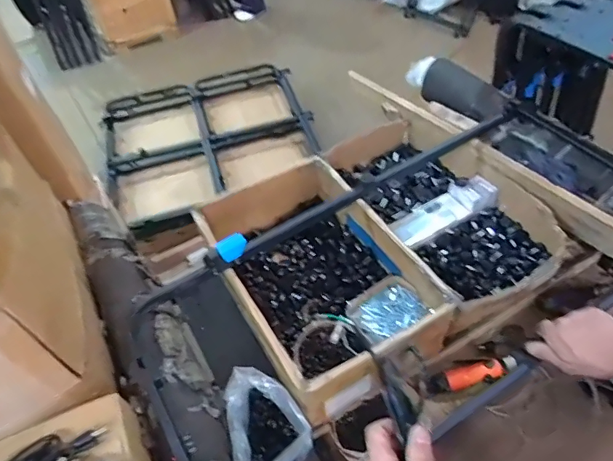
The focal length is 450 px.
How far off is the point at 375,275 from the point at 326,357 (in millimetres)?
259

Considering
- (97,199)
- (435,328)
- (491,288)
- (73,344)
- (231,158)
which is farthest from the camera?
(231,158)

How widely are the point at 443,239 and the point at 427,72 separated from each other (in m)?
0.604

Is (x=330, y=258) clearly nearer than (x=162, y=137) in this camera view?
Yes

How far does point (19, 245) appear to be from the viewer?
0.622 meters

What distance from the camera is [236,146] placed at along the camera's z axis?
93.78 inches

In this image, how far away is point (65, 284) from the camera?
2.392 ft

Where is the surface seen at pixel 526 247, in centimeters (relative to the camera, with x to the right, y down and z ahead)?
(51.7, 4.2, 104.7)

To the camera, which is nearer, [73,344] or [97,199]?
[73,344]

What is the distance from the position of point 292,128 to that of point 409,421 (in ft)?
6.950

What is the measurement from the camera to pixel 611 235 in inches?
37.52

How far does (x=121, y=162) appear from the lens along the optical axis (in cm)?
228.3

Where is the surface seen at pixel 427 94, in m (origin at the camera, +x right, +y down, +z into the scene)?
(0.377, -0.418, 1.429)

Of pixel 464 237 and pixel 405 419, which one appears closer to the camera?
pixel 405 419

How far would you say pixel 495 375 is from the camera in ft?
2.994

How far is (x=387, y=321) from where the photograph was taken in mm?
928

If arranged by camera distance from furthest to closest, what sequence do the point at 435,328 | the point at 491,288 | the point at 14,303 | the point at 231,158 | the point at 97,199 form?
the point at 231,158, the point at 97,199, the point at 491,288, the point at 435,328, the point at 14,303

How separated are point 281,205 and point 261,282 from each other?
197mm

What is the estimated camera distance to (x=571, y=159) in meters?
1.026

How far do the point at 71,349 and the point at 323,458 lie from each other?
1.648 ft

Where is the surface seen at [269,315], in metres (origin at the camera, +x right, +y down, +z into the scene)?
(-0.084, 0.195, 1.018)

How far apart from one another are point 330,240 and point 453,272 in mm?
300

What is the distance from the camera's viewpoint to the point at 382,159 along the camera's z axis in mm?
1303
